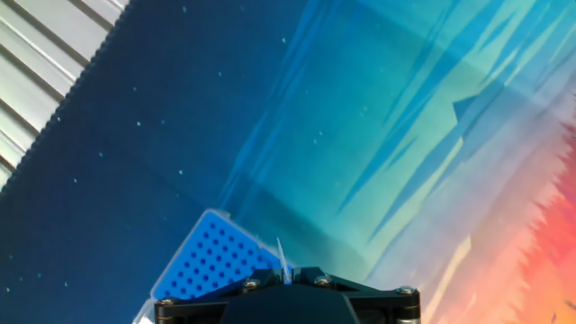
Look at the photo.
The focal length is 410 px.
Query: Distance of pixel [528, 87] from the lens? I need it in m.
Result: 0.329
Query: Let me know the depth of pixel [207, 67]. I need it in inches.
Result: 14.2
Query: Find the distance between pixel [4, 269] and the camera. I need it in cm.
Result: 36.8
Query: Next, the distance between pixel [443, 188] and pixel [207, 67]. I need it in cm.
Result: 22.6
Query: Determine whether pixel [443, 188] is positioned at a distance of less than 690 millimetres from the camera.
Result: yep
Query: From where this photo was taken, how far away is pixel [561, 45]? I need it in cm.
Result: 32.9
